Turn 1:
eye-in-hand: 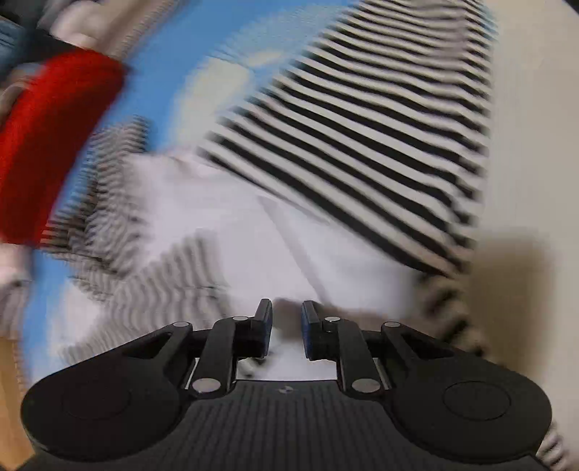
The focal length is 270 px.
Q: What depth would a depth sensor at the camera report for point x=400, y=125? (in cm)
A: 17.0 cm.
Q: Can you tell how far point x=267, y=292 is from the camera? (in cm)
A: 18.6 cm.
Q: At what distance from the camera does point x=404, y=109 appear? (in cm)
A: 17.0 cm.
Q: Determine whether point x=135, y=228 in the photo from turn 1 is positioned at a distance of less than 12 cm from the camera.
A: No.
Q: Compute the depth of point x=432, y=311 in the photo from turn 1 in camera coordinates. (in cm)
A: 13.6 cm.
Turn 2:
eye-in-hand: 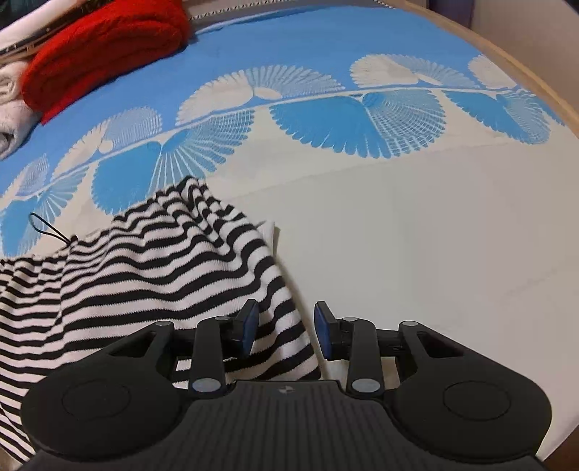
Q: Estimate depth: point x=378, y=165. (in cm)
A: 27.6 cm.
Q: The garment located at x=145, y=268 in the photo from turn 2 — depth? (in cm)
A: 18.0 cm.
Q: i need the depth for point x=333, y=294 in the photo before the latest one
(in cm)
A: 16.6 cm.
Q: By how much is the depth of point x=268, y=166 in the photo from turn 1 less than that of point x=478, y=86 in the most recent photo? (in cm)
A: 16.6 cm.
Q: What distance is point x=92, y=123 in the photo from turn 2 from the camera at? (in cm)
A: 44.7 cm.
